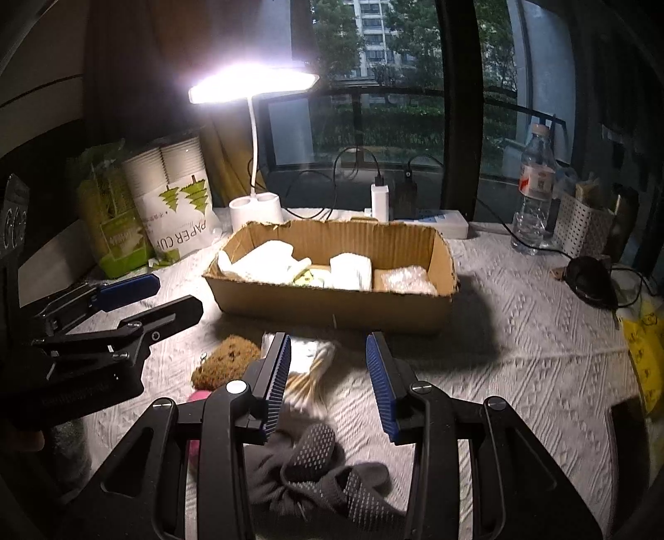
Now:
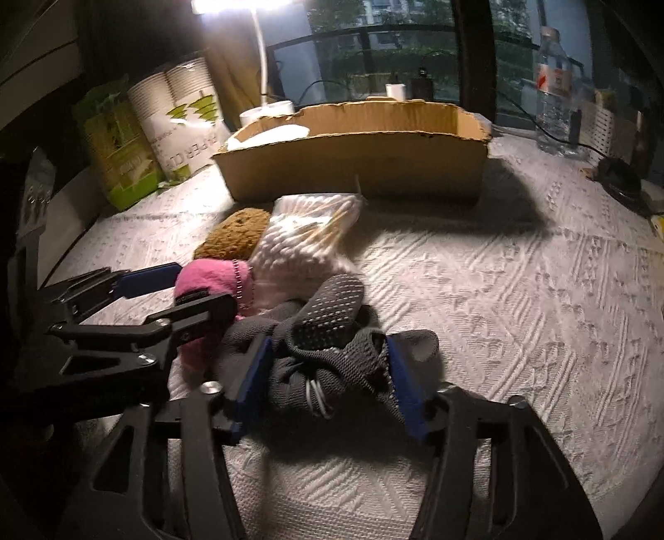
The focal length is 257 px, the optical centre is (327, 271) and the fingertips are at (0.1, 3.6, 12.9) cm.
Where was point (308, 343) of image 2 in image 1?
[296, 477]
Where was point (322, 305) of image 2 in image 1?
[307, 452]
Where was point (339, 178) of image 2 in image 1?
[318, 313]
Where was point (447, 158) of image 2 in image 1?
[416, 308]
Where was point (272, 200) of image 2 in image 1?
[260, 333]
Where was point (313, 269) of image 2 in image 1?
[294, 414]
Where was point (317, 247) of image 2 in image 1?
[298, 397]
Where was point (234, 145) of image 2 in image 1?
[224, 264]
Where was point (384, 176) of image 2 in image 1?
[358, 318]
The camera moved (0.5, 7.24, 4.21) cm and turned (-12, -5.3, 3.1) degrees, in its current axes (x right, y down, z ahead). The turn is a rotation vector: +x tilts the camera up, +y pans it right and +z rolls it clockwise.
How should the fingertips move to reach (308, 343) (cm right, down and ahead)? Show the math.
Match in image 1: (296, 477)
Lens distortion: too large to triangulate
Estimated depth ~ 11.1 cm
Right of the camera = (x - centre x) * depth / focal length = (308 - 327) * 11.1 / 257 = -0.8 cm
Down from the camera = (y - centre y) * depth / focal length = (343 - 271) * 11.1 / 257 = 3.1 cm
From the fingertips = (right, down, depth) - fingertips = (-0.8, 3.1, 11.1) - (0.1, 3.6, 12.9) = (-0.9, -0.5, -1.8) cm
If I closed now, would that point be between the fingertips? yes
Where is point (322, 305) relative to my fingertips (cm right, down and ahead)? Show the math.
Match in image 1: (307, 452)
Lens distortion: too large to triangulate
Estimated depth ~ 11.9 cm
Right of the camera = (x - centre x) * depth / focal length = (322 - 327) * 11.9 / 257 = -0.2 cm
Down from the camera = (y - centre y) * depth / focal length = (305 - 271) * 11.9 / 257 = 1.6 cm
From the fingertips = (right, down, depth) - fingertips = (-0.2, 1.6, 11.9) - (0.1, 3.6, 12.9) = (-0.3, -2.0, -1.0) cm
If I closed now, would that point be between the fingertips? no
